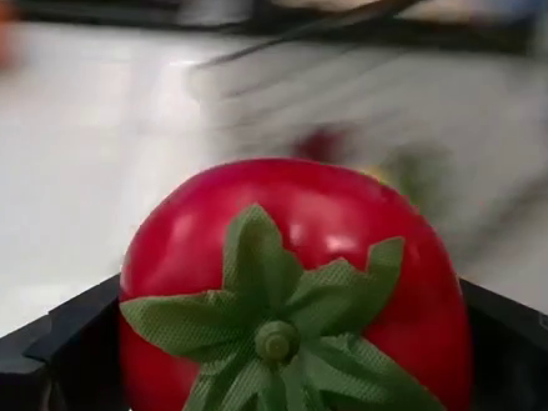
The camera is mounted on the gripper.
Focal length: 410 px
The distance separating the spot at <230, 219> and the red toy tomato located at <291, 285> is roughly 1.5 cm.
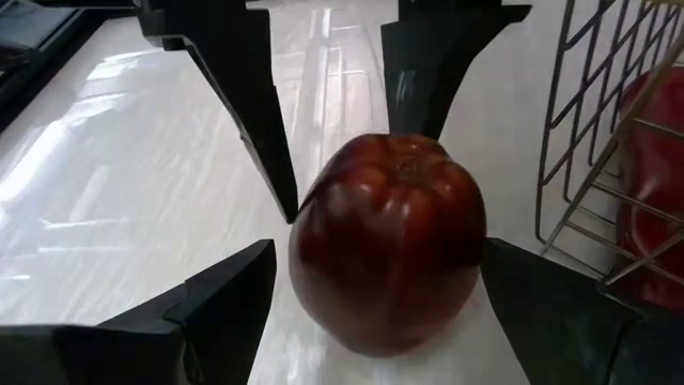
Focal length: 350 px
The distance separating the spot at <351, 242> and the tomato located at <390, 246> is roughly 1.2 cm.
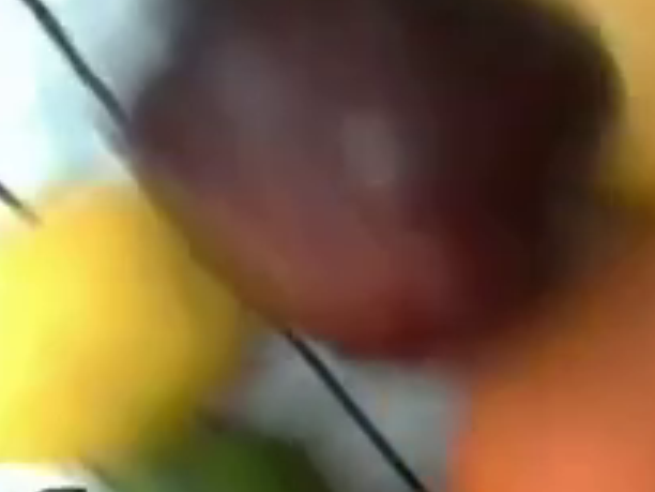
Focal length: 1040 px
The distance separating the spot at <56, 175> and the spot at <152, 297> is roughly 5.7 cm.
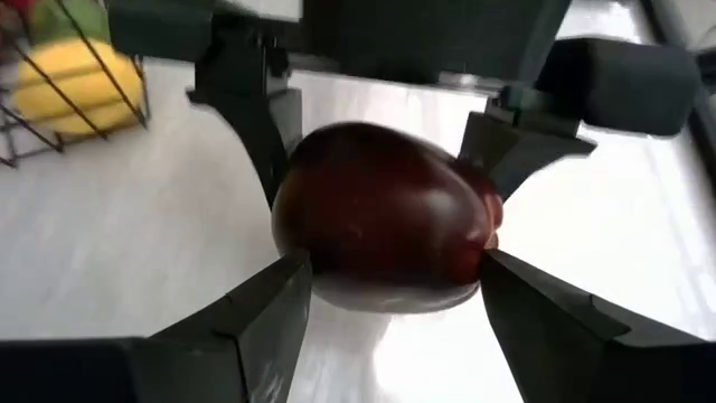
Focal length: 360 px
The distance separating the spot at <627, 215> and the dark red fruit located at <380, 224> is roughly 23.9 cm.
